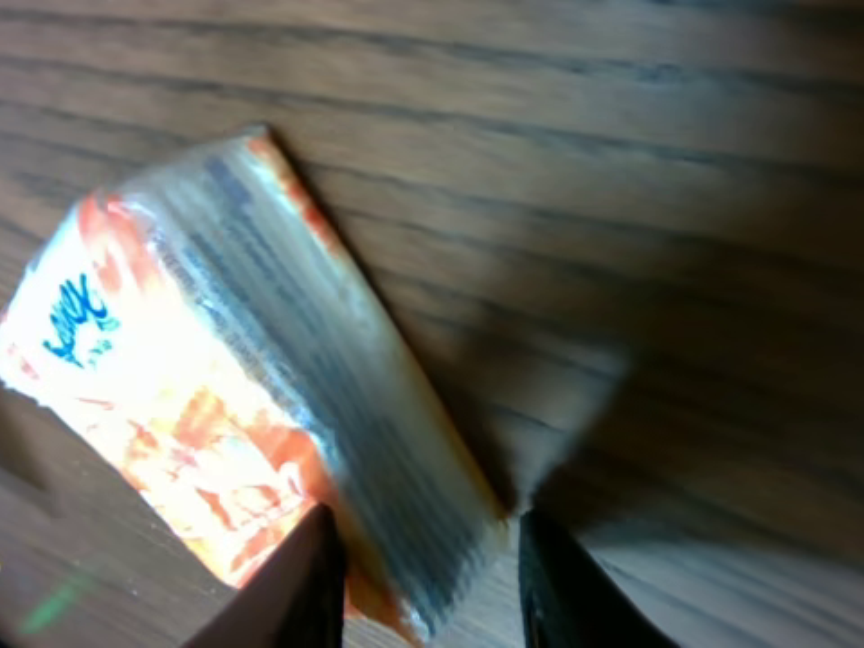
Prompt: Q: in the end effector's frame, how should the end effector translate to align with the packet located at (198, 335)? I need it in cm.
Response: Left: 3.0 centimetres, up: 4.1 centimetres.

